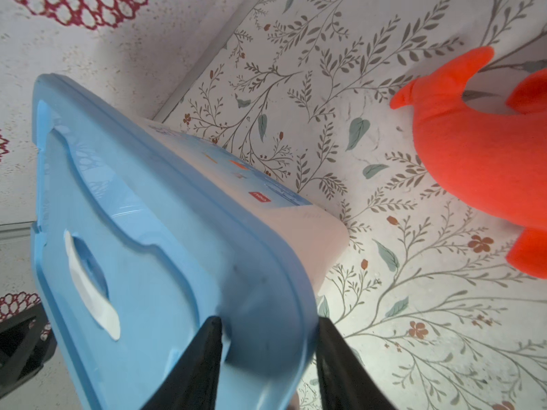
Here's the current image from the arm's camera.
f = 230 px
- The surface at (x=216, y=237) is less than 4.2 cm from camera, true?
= no
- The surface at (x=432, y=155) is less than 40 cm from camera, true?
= yes
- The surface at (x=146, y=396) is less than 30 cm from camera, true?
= yes
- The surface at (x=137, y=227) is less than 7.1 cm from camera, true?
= no
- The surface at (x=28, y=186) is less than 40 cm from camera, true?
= no
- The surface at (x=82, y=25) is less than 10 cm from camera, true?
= no
